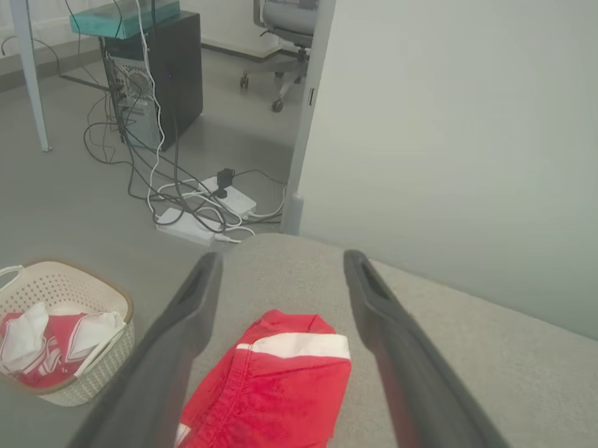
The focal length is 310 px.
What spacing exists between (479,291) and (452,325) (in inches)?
17.58

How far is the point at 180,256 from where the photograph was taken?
91.0cm

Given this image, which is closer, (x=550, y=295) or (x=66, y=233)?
(x=550, y=295)

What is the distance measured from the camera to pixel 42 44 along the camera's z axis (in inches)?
74.70

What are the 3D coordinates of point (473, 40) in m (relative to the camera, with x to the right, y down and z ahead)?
(0.282, -0.298, 0.507)

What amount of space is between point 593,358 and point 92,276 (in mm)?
888

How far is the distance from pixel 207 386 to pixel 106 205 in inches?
38.29

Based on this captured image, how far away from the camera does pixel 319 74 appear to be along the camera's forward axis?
0.63 m

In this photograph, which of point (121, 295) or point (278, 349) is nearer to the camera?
point (278, 349)

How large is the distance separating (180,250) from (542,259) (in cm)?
93.4

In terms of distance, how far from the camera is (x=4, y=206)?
0.97 meters

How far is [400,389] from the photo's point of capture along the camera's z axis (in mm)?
62

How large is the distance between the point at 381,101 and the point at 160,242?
743 millimetres

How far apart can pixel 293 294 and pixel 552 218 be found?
0.56 metres

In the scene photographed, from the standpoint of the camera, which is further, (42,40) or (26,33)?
(42,40)

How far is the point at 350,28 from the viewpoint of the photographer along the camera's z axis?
0.56m

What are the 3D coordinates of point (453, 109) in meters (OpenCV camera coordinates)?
(0.283, -0.209, 0.576)

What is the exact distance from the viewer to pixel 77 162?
47.48 inches

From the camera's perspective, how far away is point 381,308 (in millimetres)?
77

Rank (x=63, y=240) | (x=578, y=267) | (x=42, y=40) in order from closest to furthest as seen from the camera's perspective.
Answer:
(x=578, y=267)
(x=63, y=240)
(x=42, y=40)

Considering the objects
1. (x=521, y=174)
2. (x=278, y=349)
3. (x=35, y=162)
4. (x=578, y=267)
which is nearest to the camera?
(x=278, y=349)

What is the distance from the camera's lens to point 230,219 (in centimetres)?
106.0

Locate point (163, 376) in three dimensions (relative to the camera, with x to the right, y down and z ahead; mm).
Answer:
(-28, 32, 61)
